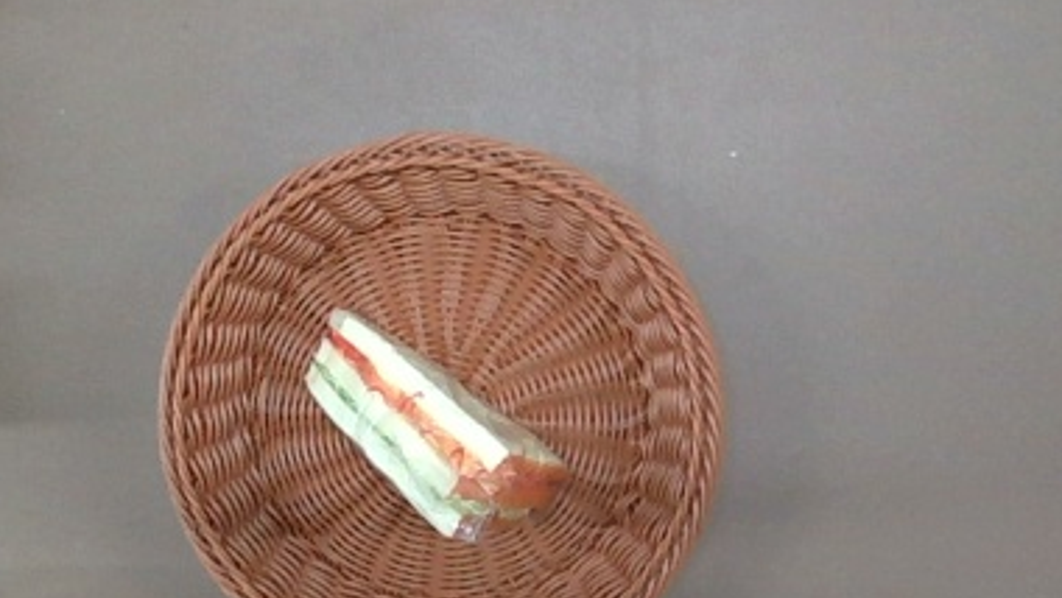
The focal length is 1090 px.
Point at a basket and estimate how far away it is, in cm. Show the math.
Pixel: (241, 518)
Endpoints: (160, 413), (722, 413)
Size in the image = 722 - 160 = 562 px
True size ≈ 29.2 cm
Distance from the camera = focal length * true size / size in the image = 1090 * 29.2 / 562 = 56.6 cm
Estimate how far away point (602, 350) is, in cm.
59.8
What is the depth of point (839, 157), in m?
0.591
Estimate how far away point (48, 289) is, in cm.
60.8
